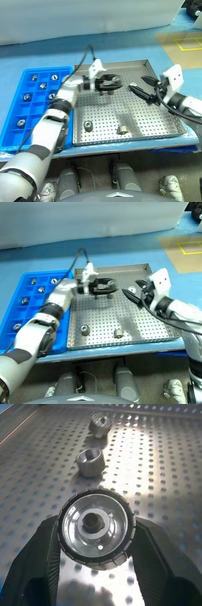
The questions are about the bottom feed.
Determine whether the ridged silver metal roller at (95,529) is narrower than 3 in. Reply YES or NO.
YES
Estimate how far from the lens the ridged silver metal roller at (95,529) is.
3.4 in
